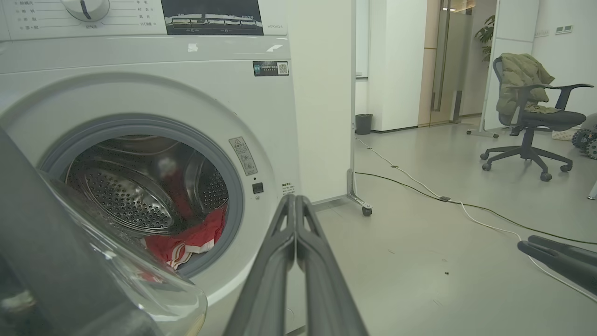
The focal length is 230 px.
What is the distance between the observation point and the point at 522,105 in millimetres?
1740

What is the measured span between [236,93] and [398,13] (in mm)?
3483

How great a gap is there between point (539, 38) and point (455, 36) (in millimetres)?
1002

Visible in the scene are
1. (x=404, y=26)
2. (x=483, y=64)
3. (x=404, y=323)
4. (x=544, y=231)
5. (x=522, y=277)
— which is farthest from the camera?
(x=483, y=64)

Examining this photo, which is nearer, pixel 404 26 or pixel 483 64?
pixel 404 26

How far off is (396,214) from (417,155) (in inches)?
52.64

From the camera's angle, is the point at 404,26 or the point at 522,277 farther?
the point at 404,26

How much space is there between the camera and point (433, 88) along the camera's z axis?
3.48 meters

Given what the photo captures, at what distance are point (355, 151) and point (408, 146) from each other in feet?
2.18

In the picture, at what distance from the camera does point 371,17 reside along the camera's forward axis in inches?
119.05

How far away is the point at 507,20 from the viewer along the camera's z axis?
2495 millimetres

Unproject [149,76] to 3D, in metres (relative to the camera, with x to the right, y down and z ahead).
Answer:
(-0.220, -0.155, 0.330)

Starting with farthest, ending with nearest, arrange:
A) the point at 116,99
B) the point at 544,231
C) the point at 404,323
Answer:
the point at 544,231 > the point at 404,323 > the point at 116,99

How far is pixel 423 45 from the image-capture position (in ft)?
10.37

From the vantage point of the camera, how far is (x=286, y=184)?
47.6cm

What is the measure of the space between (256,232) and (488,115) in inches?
144.92

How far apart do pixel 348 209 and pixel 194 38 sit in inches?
46.74

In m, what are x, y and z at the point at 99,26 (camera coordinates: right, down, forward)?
(-0.271, -0.212, 0.293)

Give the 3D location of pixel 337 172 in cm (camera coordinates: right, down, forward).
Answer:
(22.3, -4.7, 129.9)

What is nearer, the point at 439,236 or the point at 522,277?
the point at 522,277

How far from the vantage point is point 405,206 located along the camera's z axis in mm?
1346

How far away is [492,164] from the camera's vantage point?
1.93 m

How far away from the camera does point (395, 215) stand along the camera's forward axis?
4.103 feet
